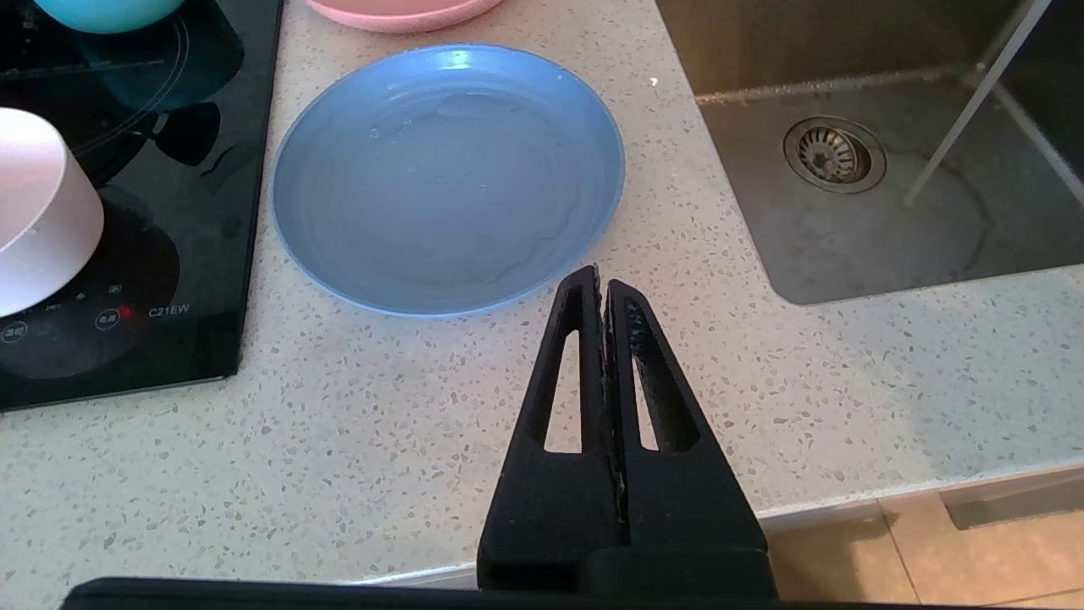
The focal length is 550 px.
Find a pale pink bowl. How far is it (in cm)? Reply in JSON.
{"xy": [38, 221], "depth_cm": 29.0}
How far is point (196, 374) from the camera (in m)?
0.29
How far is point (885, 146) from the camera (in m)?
0.65
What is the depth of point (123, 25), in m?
0.42
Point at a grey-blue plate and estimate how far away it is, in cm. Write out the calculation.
Location: (446, 179)
Edge pixels: (270, 190), (624, 172)
Span in the image = sqrt((624 - 270)**2 + (190 - 172)**2) = 354 px
Real span ~ 21.1 cm
Distance = focal length * real span / span in the image = 550 * 21.1 / 354 = 32.8 cm
